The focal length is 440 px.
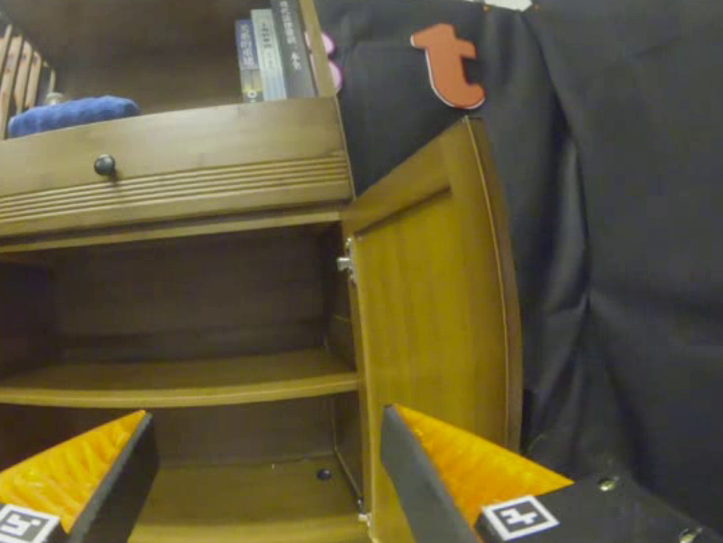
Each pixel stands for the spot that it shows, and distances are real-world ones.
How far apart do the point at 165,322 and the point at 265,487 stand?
0.412m

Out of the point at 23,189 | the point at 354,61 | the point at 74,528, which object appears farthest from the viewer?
the point at 354,61

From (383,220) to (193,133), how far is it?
26.4cm

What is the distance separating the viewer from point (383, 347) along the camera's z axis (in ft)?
1.385

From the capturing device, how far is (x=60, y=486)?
0.082 m

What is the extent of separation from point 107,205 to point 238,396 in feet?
0.945

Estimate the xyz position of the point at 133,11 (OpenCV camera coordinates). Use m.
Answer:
(-0.434, -0.603, 0.633)

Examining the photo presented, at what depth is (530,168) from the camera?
1.018 metres

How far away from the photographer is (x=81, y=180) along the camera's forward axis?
1.356 feet

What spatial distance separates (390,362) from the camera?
1.341 feet

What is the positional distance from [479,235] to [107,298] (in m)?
0.752

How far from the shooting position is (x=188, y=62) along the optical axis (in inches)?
31.71

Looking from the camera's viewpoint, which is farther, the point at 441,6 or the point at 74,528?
the point at 441,6

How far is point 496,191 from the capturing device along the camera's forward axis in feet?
0.734

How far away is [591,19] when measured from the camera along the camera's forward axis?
0.885 meters

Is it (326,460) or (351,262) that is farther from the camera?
(326,460)

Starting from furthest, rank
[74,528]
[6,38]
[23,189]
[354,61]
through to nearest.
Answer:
[354,61]
[6,38]
[23,189]
[74,528]

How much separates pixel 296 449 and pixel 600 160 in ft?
3.501

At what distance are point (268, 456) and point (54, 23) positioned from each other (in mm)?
1154

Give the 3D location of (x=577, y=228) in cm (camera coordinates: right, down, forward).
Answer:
(57.9, -11.2, 103.5)

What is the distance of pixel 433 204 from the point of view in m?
0.285

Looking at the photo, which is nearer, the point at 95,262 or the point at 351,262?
the point at 351,262

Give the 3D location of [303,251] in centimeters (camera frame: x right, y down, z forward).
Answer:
(-11.3, -4.4, 83.7)
